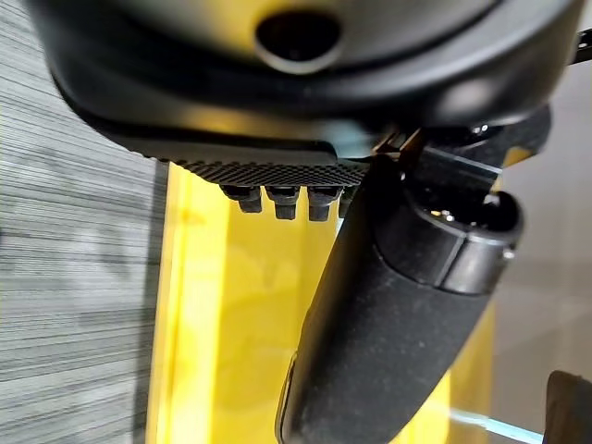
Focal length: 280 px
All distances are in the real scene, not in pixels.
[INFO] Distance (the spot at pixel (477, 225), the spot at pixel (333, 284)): 3.7 cm
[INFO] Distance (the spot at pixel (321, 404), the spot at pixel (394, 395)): 2.2 cm
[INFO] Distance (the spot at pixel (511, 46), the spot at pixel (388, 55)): 1.9 cm
